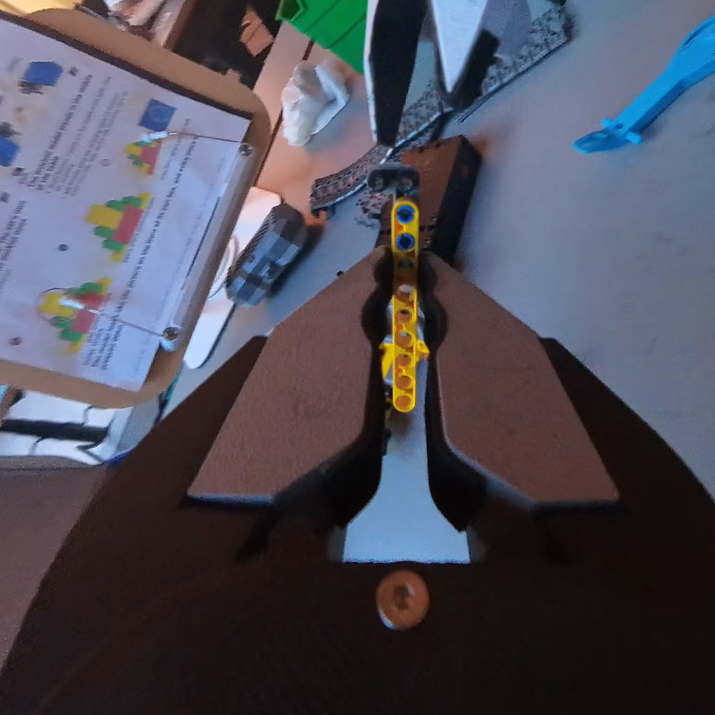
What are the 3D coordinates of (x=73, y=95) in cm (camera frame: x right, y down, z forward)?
(-25.9, -24.6, 40.3)

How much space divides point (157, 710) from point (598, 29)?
0.345m

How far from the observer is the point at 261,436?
7.9 centimetres

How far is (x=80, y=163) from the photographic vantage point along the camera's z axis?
40.7cm

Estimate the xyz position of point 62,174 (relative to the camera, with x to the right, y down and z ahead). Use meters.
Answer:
(-0.261, -0.170, 0.405)

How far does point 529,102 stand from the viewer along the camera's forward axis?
0.259 m

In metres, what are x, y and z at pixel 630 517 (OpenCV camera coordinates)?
(0.039, 0.022, 0.062)

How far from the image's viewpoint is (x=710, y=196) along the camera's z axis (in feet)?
0.557

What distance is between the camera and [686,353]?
6.62 inches

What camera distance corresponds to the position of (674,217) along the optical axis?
180 mm

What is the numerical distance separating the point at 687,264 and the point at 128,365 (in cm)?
42.6

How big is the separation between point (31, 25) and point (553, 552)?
22.59 inches

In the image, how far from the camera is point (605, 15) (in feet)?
0.749

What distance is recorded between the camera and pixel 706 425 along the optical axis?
160mm

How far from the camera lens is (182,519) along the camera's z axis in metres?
0.069

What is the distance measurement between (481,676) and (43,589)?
54 mm
